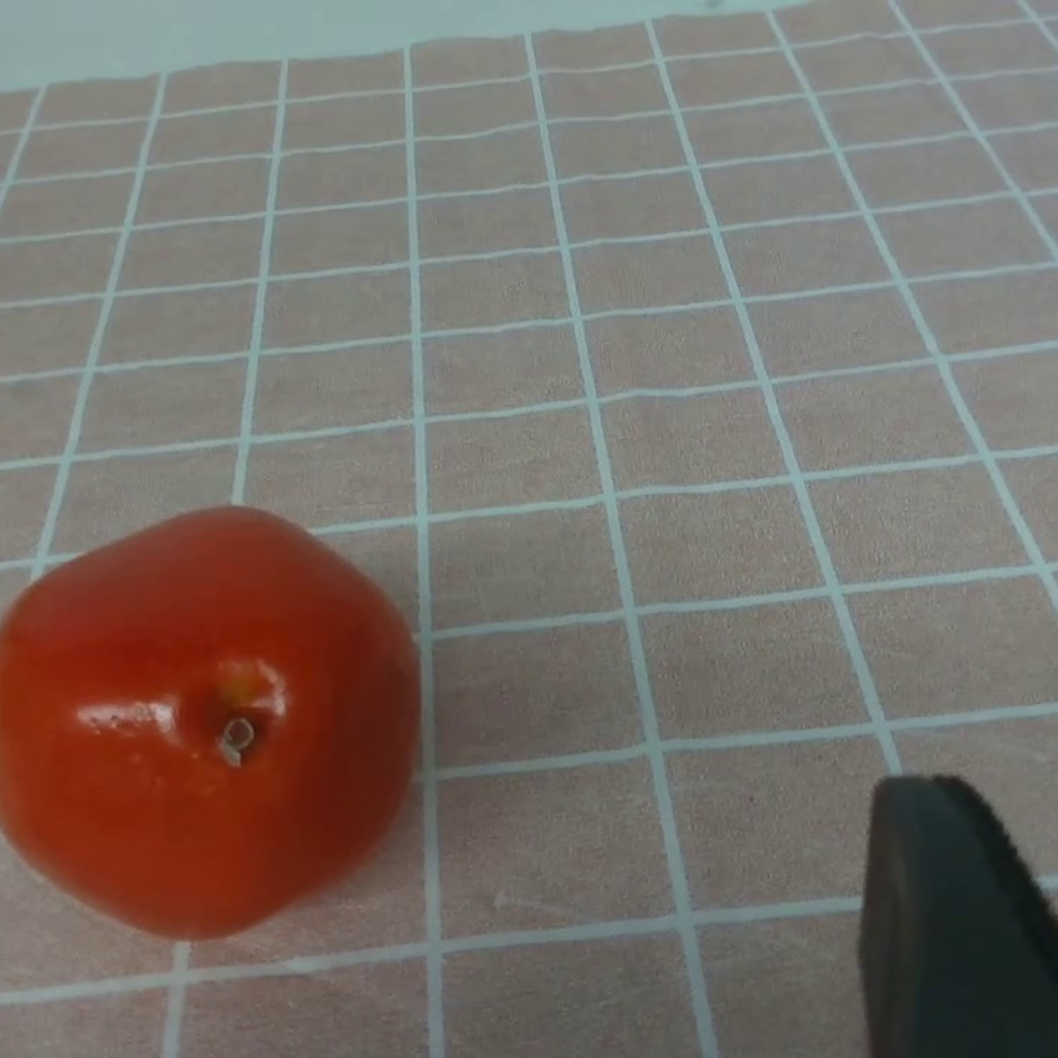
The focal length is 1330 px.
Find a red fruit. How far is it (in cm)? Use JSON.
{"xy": [199, 722], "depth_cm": 20.9}
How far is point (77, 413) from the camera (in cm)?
37.7
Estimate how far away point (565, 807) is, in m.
0.272
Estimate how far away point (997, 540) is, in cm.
31.5
